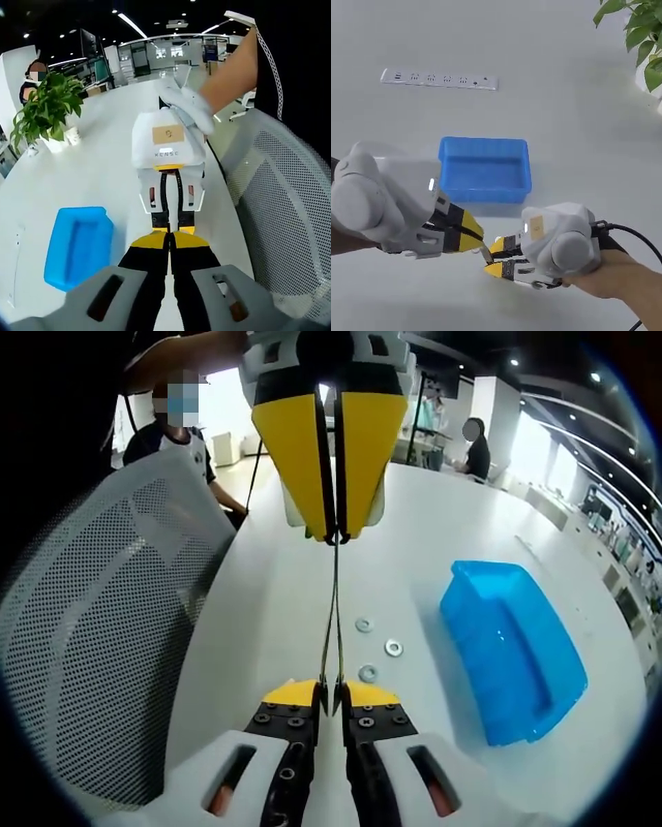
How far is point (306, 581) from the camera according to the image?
221 mm

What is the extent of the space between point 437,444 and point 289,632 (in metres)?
2.549

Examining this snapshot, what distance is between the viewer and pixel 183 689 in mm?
126

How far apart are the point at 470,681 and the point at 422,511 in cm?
32.3

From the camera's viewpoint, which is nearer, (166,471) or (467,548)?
(166,471)

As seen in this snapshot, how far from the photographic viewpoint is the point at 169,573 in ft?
0.583

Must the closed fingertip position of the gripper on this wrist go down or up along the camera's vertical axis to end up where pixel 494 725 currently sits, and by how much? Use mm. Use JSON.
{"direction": "down", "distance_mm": 42}

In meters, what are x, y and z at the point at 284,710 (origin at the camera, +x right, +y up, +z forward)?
(-0.021, -0.054, 0.080)

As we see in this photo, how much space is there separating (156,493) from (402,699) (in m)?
0.303

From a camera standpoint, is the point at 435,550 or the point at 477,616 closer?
the point at 477,616

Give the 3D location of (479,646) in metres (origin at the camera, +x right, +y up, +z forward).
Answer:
(0.114, -0.048, 0.139)

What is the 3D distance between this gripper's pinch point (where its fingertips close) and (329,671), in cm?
2.9

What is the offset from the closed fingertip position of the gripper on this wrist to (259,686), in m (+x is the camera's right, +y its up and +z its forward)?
(-0.057, -0.012, 0.014)

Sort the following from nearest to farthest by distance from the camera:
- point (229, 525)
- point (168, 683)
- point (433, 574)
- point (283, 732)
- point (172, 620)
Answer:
point (283, 732) < point (168, 683) < point (172, 620) < point (433, 574) < point (229, 525)

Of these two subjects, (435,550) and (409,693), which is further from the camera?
(435,550)

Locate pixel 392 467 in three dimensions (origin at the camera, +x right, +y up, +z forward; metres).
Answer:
(0.194, 0.382, 0.629)

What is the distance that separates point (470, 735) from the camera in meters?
0.111

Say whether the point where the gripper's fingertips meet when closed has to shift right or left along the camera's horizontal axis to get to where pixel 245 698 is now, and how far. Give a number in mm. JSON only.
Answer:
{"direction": "left", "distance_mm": 66}

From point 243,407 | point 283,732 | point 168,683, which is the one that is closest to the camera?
point 283,732

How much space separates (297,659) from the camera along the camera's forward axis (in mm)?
159

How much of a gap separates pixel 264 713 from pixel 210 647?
110 millimetres

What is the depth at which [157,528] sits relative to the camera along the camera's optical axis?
168 millimetres

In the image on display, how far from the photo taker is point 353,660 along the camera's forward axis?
161 mm

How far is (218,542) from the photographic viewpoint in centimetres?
25.7

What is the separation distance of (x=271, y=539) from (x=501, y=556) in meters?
0.369

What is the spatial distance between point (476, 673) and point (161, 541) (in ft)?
1.037

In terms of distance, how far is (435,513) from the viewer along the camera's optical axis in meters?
0.376
